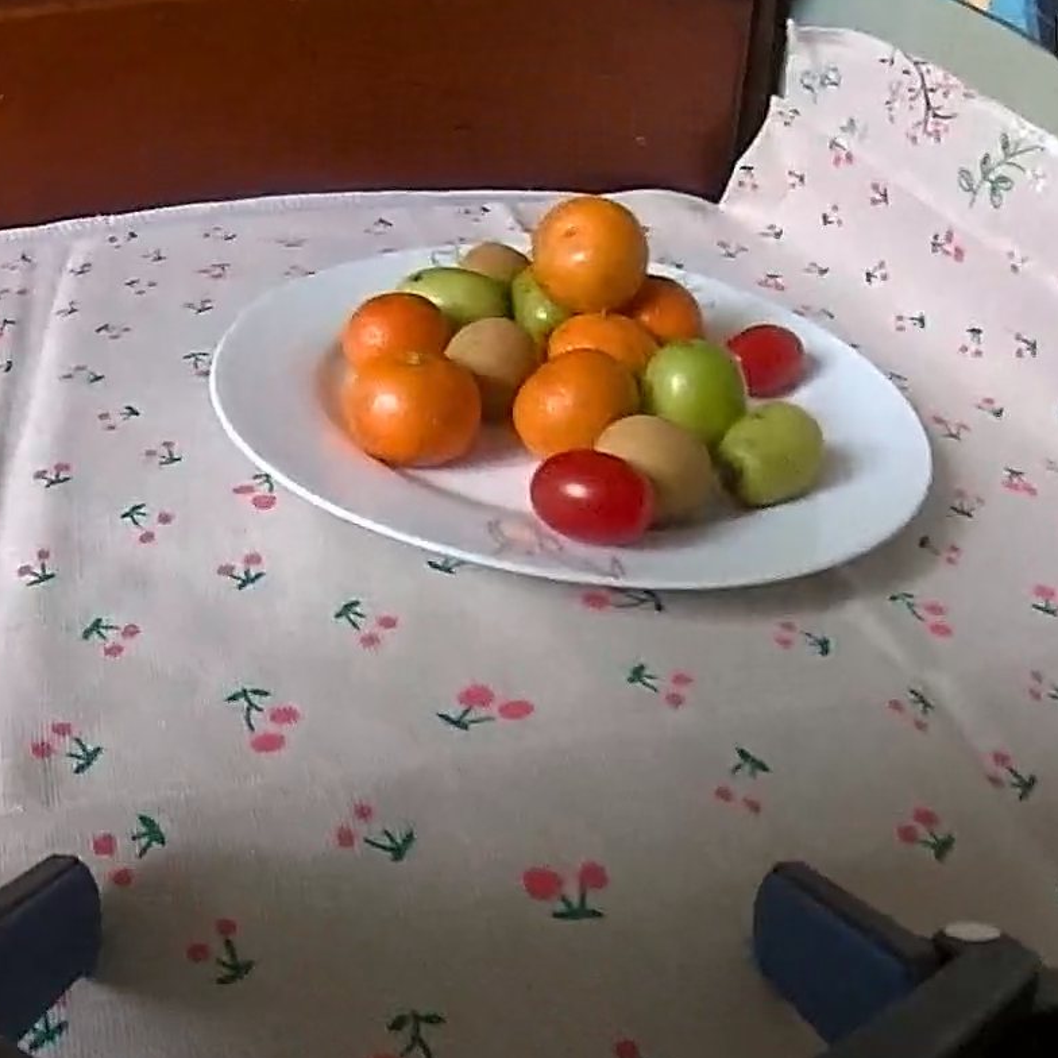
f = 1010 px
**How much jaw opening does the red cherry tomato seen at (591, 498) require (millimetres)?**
~26 mm.

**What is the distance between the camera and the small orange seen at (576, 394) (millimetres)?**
~237 mm.

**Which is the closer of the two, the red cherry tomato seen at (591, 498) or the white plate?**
The red cherry tomato.

